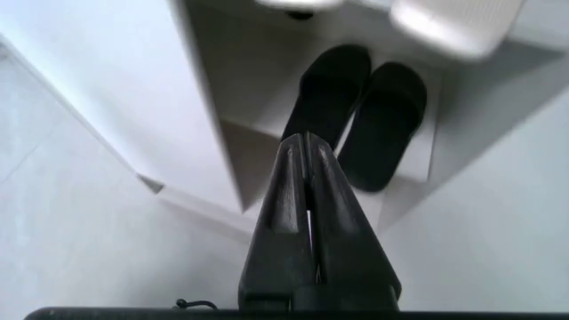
What's the camera depth reading for the spot at pixel 314,107? (Unit: millimetres)
451
Give me the range from the camera to the spot at pixel 392,84. (Unit: millimetres)
456
In terms of depth, which comes first from the camera: the spot at pixel 519,152 or the spot at pixel 326,61?
spot at pixel 519,152
